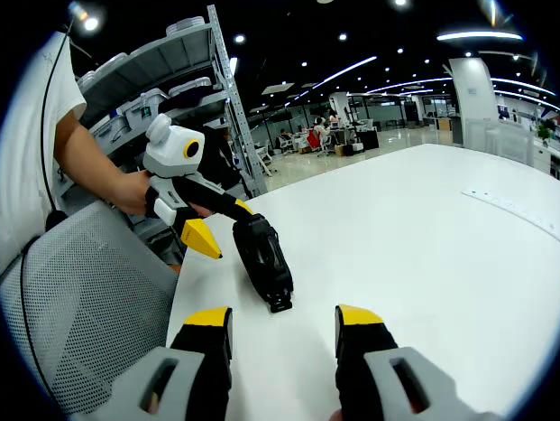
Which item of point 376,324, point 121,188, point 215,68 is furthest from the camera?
point 215,68

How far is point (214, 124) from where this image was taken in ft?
4.937

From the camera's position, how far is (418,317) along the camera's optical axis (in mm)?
118

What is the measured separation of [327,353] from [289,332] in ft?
0.148

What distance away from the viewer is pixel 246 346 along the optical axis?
150 mm

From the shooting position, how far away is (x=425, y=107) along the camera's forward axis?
160.74 inches

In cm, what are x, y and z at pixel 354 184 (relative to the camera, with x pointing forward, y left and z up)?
(46.2, -19.2, 6.7)

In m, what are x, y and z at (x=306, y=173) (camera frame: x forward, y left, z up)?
(3.503, -0.485, 0.684)

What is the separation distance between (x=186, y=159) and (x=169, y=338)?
0.232 m

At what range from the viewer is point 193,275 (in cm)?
28.8

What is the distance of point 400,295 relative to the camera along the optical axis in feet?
0.490

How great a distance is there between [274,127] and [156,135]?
19.708 feet

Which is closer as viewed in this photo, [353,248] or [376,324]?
[376,324]

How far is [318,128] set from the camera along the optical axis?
478.7cm

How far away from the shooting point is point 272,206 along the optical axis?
0.480m

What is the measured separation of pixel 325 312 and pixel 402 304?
0.079 meters

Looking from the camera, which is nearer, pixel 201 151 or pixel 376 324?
pixel 376 324

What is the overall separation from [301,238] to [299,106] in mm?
6274

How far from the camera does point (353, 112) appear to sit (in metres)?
4.997

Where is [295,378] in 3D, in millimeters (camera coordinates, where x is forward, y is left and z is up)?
(109, -11, -135)

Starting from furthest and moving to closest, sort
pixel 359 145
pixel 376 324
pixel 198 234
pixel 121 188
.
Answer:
pixel 359 145 > pixel 121 188 > pixel 198 234 > pixel 376 324

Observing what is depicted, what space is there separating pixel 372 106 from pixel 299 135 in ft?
8.568

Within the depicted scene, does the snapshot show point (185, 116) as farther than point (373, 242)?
Yes
